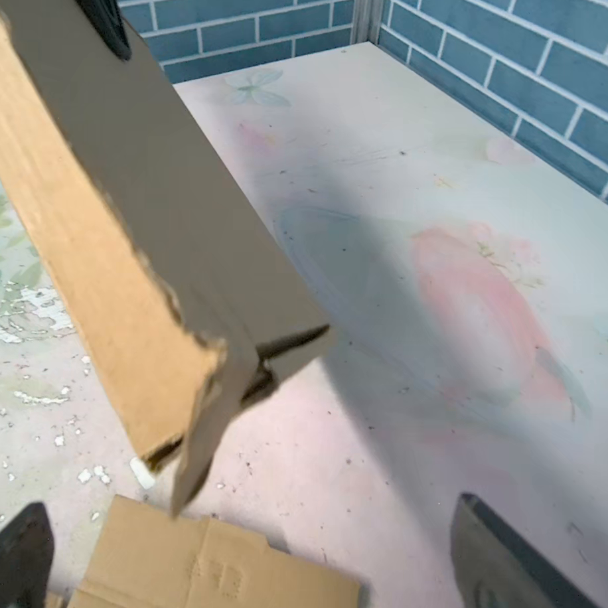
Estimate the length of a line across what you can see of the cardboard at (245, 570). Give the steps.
True span ≈ 12.9 cm
Edge pixels: (87, 570), (334, 570)
Span in the image = 334 − 87 = 247 px
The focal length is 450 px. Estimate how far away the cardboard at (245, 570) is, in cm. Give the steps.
Depth = focal length × true span / span in the image = 450 × 12.9 / 247 = 23.5 cm
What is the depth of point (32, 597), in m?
0.084
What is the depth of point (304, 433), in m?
0.290
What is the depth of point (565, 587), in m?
0.070
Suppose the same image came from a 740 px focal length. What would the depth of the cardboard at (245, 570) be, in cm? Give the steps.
Depth = focal length × true span / span in the image = 740 × 12.9 / 247 = 38.6 cm
